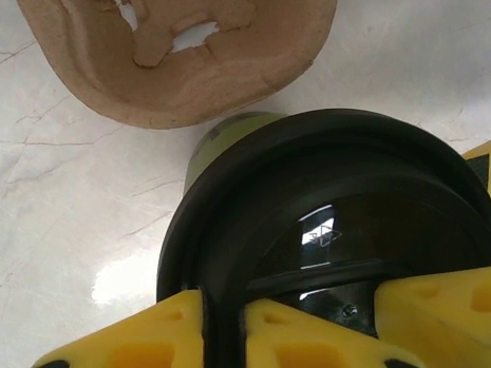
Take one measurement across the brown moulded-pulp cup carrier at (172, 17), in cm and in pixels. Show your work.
Real size ≈ 10.6 cm
Edges: (24, 17), (333, 17)
Apparent size = 333 - 24 = 309 px
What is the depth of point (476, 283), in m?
0.077
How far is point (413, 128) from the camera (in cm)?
9.5
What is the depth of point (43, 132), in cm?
19.0
